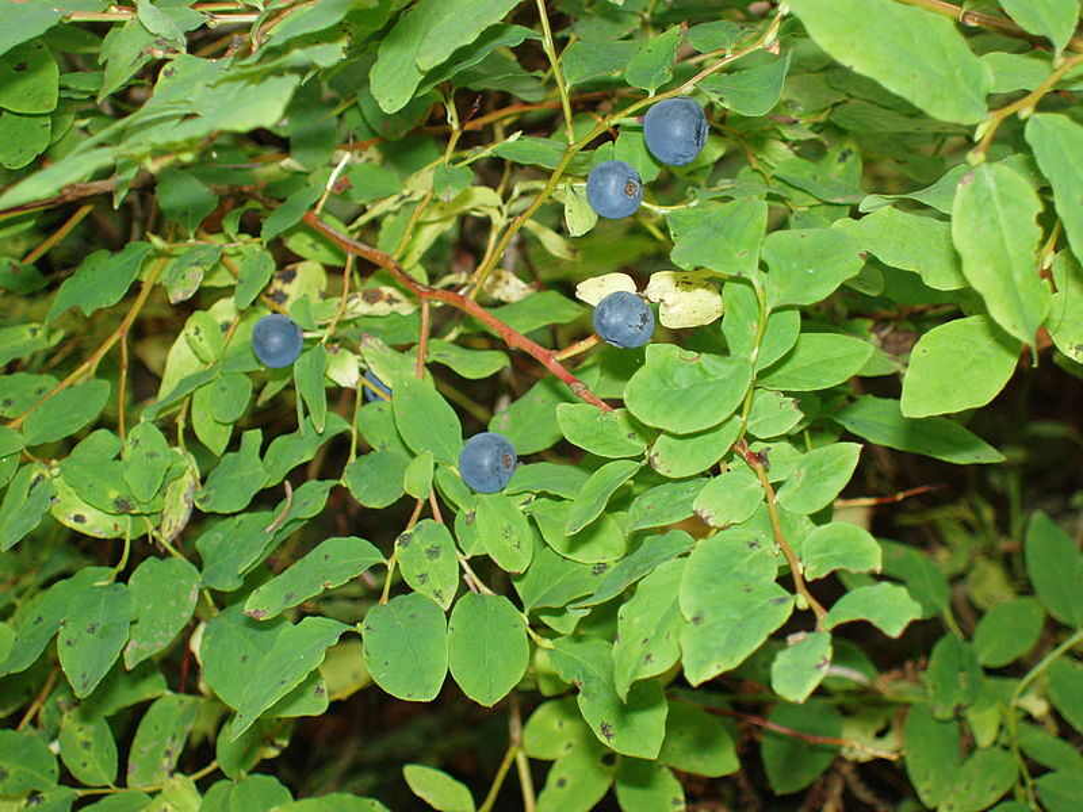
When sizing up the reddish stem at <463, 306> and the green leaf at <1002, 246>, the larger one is the reddish stem.
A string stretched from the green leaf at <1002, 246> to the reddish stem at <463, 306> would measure 85 millimeters.
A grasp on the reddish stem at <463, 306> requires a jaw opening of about 2 millimeters.
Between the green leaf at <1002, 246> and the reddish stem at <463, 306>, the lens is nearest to the green leaf.
